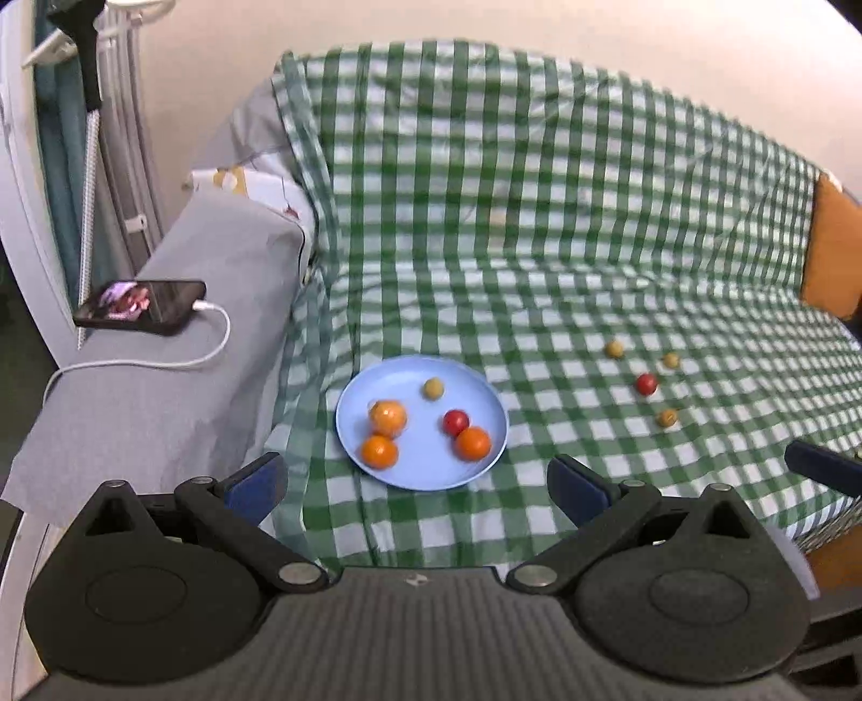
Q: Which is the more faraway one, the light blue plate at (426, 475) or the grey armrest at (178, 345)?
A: the light blue plate
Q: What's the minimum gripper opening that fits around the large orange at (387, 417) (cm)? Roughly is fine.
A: ~4 centimetres
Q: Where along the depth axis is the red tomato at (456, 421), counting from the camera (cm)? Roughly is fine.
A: ~44 centimetres
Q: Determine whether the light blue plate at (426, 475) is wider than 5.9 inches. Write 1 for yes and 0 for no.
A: 1
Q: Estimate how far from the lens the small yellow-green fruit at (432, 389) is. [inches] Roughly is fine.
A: ~19 inches
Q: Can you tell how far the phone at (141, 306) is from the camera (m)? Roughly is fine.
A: ~0.33 metres
